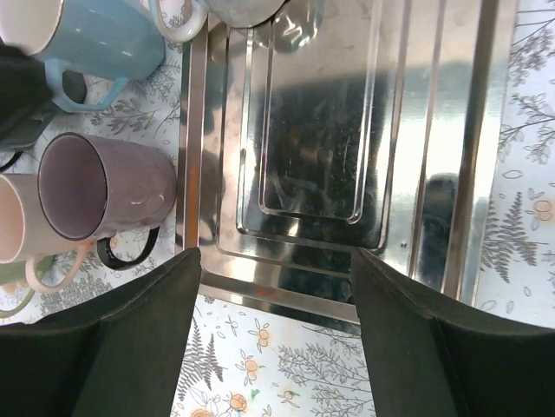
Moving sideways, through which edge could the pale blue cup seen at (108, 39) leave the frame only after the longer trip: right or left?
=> right
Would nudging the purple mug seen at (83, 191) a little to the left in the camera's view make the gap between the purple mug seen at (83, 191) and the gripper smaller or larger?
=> larger
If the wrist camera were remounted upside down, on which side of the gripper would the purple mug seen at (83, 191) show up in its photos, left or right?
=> right
